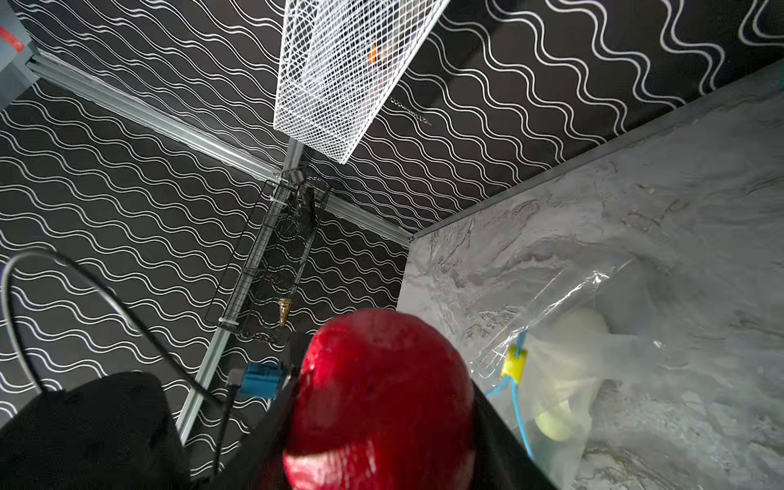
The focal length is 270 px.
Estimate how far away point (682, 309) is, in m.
0.249
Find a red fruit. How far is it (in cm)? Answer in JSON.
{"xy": [382, 417], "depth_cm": 6.3}
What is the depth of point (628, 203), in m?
0.321
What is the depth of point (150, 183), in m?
0.629
